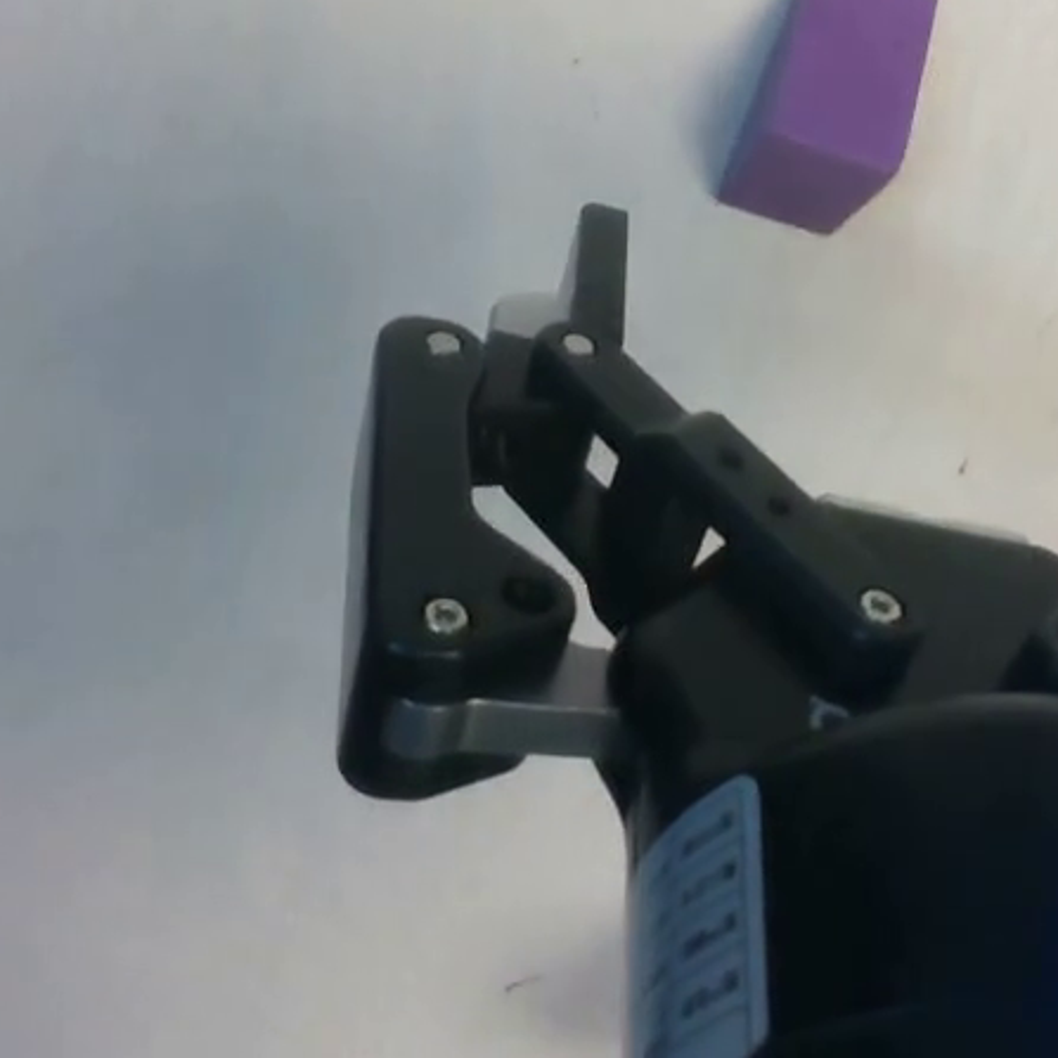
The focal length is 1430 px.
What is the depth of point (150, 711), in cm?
42.2
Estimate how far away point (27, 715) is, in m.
0.422
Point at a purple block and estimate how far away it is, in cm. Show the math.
Position in the image: (836, 105)
Edge pixels: (767, 69), (909, 124)
Size in the image = sqrt((909 - 767)^2 + (124 - 69)^2) = 152 px
Physical size: about 3.1 cm
Distance from the camera = focal length * physical size / size in the image = 1430 * 3.1 / 152 = 29.2 cm
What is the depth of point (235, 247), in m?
0.336
